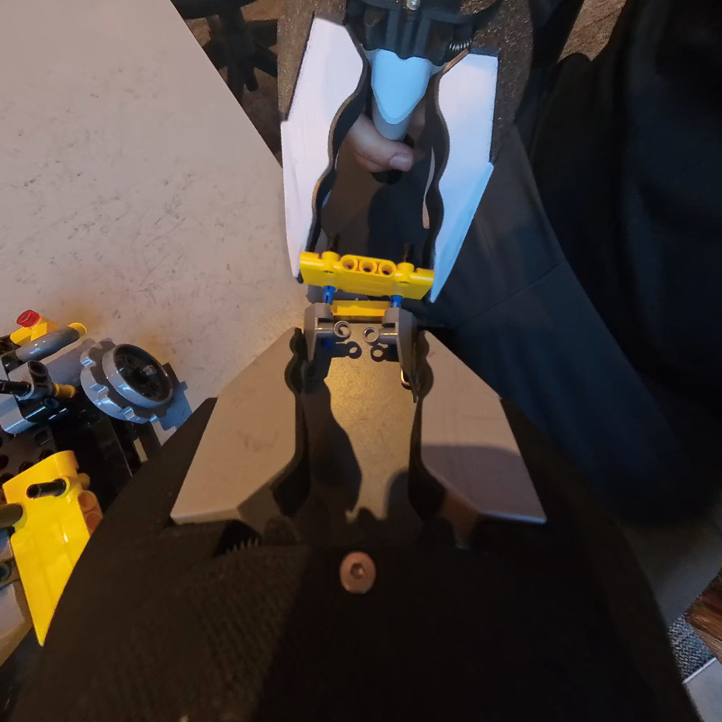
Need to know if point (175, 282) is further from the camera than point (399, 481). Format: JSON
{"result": true}
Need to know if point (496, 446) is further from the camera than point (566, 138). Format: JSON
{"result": false}
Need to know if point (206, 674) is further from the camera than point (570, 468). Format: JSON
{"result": false}
